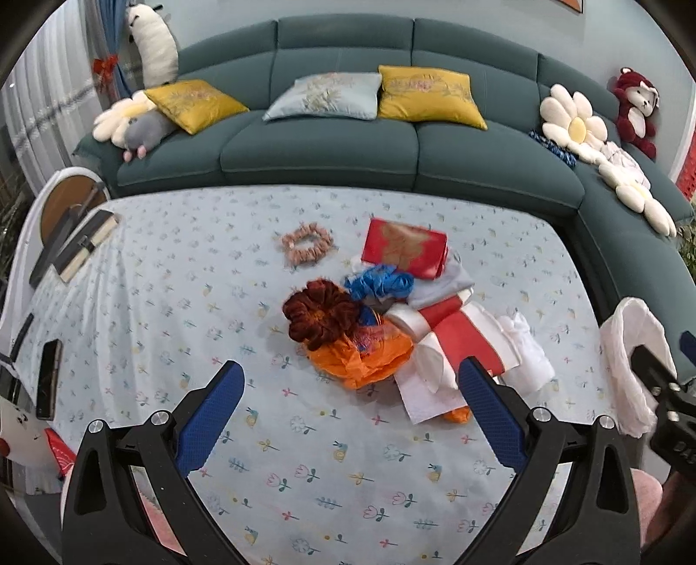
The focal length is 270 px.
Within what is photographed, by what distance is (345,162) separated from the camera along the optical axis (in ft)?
2.638

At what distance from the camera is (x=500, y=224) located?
1.429 feet

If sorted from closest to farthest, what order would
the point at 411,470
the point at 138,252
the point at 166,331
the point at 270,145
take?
the point at 411,470 < the point at 166,331 < the point at 138,252 < the point at 270,145

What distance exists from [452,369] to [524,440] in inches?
6.24

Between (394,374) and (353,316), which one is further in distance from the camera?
(353,316)

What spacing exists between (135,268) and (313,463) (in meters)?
0.439

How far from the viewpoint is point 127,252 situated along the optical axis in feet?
1.324

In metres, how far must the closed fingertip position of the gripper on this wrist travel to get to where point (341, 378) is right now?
0.159

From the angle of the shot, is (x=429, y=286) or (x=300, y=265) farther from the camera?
(x=300, y=265)

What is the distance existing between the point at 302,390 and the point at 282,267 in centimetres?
17.9

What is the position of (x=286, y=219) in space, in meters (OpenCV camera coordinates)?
(-0.107, -0.107, 0.439)

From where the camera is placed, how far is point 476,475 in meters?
0.198

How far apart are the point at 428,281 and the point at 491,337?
9.3cm

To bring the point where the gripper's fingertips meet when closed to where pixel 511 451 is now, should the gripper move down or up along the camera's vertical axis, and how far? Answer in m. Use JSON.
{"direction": "down", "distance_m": 0.020}

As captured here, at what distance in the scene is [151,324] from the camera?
12.11 inches

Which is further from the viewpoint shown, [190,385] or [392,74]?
[392,74]

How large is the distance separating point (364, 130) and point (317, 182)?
0.243m

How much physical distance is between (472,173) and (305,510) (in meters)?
0.924

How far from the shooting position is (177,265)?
37.8 centimetres

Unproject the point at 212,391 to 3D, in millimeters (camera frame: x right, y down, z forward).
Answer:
(-52, 41, 86)

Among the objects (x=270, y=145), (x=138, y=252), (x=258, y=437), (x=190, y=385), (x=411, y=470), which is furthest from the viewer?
(x=270, y=145)

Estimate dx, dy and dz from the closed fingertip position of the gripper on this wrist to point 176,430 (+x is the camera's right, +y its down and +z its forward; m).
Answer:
(-0.056, 0.013, -0.067)

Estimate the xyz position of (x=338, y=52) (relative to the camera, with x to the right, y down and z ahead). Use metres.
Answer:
(-0.055, -1.151, 0.974)

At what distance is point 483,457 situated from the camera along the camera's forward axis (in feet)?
0.688

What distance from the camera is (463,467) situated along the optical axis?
20.6cm

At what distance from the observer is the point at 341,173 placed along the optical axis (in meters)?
0.828

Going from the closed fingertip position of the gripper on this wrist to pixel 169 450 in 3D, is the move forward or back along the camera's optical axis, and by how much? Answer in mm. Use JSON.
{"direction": "back", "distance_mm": 77}
